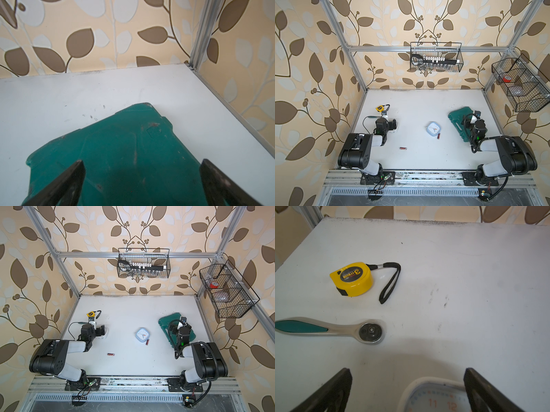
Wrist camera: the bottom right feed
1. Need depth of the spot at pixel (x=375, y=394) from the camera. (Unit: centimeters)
12.3 cm.
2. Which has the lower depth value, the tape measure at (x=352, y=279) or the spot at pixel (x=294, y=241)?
The tape measure at (x=352, y=279).
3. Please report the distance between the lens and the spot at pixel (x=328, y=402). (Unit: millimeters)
67 mm.
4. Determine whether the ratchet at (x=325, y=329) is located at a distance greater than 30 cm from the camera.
No.
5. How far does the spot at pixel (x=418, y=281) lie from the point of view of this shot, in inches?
8.3 in.
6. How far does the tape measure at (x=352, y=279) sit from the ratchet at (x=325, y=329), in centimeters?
7.5 cm.
